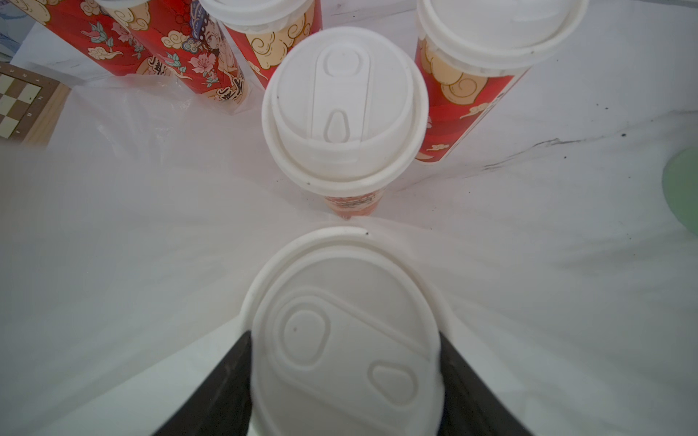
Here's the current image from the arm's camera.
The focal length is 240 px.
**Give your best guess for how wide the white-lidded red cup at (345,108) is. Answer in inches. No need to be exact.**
3

